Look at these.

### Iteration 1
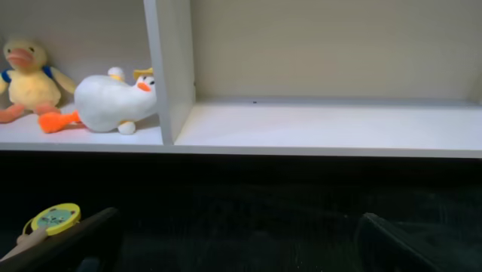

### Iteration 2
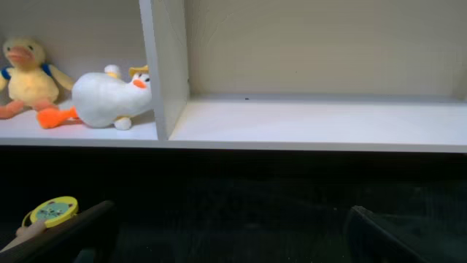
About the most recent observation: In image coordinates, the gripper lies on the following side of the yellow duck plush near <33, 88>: right.
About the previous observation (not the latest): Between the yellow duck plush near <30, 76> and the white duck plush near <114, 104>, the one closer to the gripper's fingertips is the white duck plush.
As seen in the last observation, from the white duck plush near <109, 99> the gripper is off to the right.
